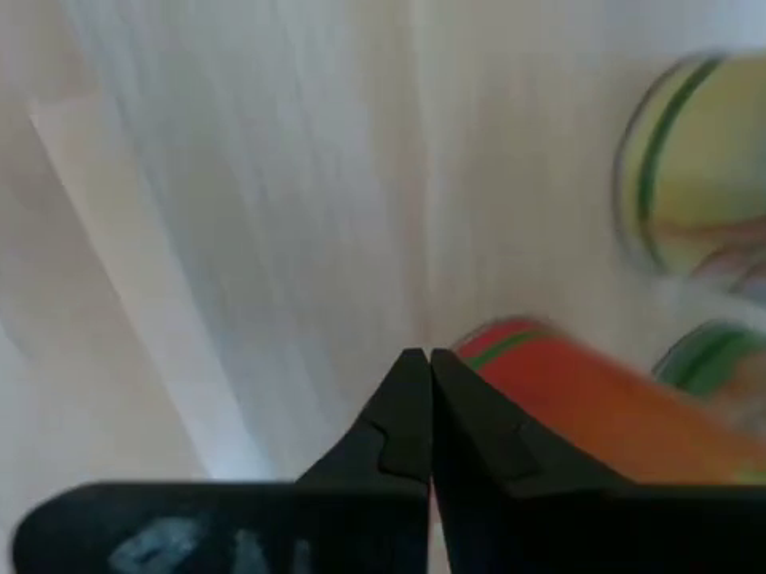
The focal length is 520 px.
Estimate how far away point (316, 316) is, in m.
0.124
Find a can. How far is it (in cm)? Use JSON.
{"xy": [747, 166], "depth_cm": 11.6}
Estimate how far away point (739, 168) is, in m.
0.117
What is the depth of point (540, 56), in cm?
12.7
